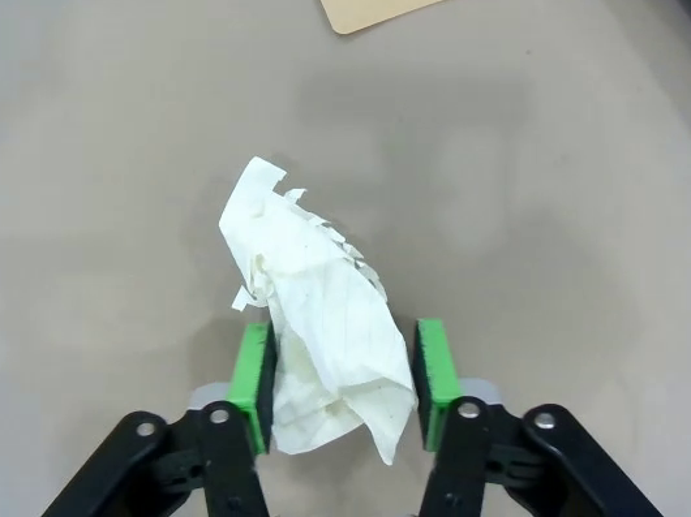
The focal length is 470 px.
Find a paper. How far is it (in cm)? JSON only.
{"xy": [343, 378], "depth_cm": 11.9}
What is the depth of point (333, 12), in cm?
15.7
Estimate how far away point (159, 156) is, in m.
0.166
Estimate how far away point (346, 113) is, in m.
0.159
